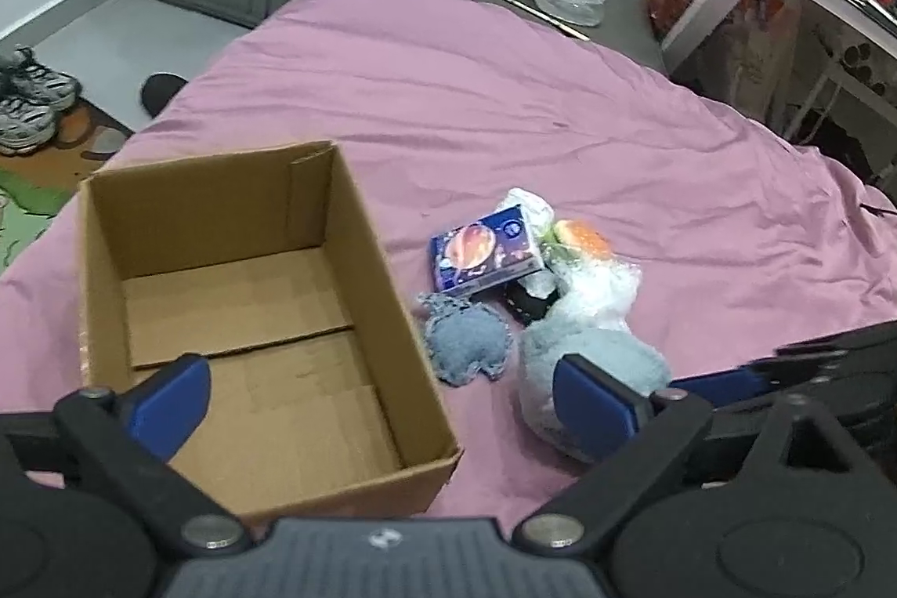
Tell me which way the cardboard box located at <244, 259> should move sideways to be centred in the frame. Right.
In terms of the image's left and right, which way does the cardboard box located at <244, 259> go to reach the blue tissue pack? Right.
